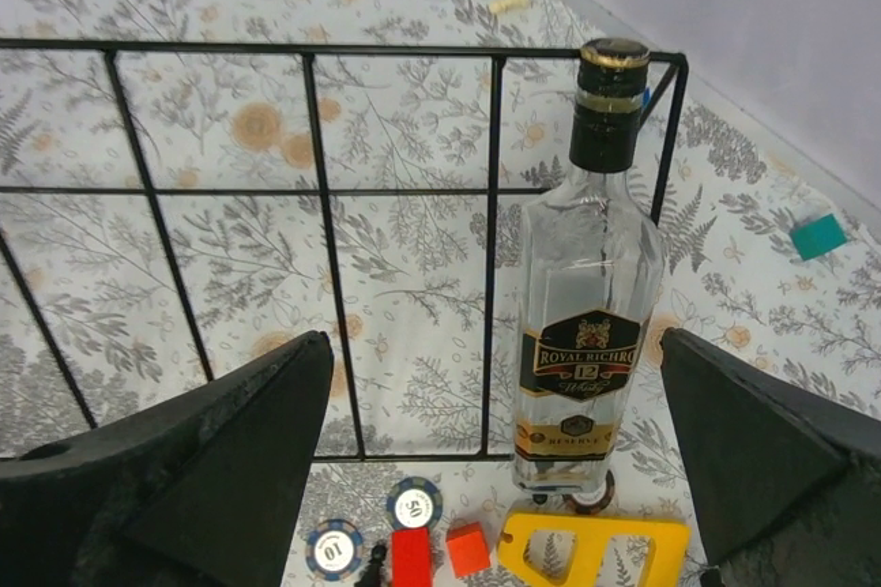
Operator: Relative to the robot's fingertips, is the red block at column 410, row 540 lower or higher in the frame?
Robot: lower
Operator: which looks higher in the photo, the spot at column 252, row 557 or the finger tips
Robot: the finger tips
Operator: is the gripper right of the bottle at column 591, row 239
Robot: no
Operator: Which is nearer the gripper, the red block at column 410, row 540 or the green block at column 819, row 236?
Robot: red block
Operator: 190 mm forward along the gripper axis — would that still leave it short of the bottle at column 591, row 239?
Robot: no
